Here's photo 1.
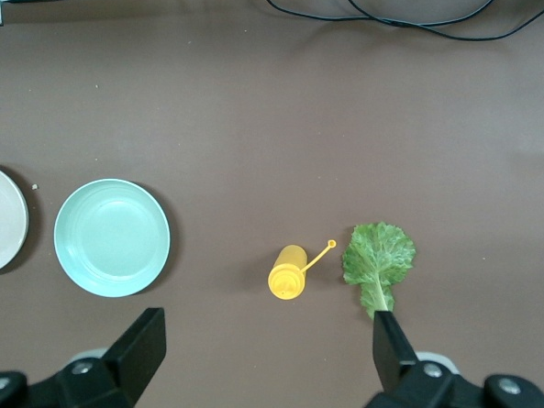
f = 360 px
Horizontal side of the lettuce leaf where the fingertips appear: left
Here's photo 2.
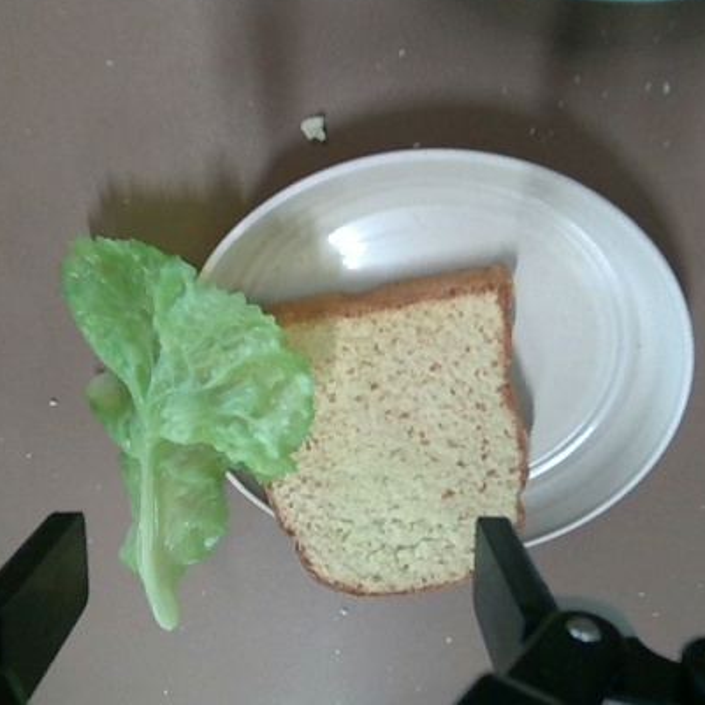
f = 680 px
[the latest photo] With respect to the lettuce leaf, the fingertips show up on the right side of the frame.
